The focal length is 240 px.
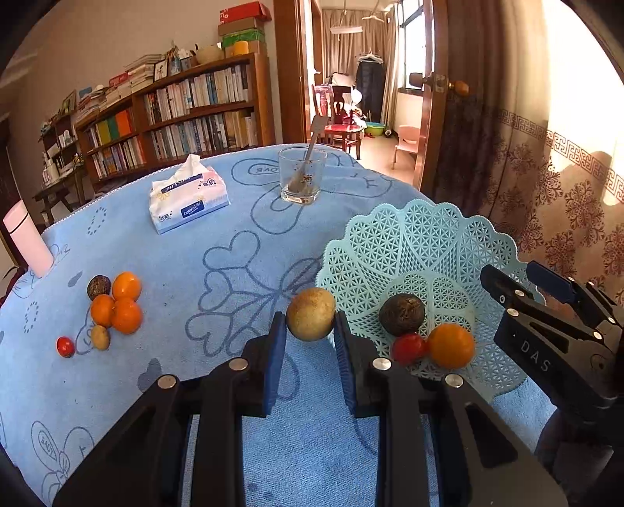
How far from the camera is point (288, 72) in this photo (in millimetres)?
1025

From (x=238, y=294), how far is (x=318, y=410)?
0.137 meters

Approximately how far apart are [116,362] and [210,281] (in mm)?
146

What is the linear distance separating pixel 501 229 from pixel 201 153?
1.535 metres

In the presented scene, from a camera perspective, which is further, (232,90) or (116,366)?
(232,90)

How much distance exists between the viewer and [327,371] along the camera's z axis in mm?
179

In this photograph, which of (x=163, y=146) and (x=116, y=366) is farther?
(x=163, y=146)

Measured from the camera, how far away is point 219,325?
212 mm

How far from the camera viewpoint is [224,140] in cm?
116.9

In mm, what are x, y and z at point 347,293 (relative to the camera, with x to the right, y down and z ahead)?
(35, 33, 214)

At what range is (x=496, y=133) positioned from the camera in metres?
0.591

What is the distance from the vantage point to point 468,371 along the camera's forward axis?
0.151m

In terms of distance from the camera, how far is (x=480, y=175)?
2.509 feet

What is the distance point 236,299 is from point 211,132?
1.268m

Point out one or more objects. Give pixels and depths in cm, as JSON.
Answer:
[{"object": "round tan-yellow fruit", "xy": [311, 319], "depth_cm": 11.1}, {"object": "small red tomato", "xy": [408, 348], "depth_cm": 16.8}, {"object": "pale blue lattice plastic basket", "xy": [449, 242], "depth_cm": 23.9}, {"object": "dark brown wrinkled fruit", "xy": [402, 314], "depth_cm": 18.7}, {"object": "orange tangerine", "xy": [451, 345], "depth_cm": 15.3}, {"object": "blue towel-covered table", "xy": [195, 250], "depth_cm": 28.6}]

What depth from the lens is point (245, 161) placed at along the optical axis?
45.5cm

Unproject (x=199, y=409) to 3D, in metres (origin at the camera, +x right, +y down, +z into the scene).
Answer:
(-0.037, 0.052, 0.063)

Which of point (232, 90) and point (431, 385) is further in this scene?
point (232, 90)
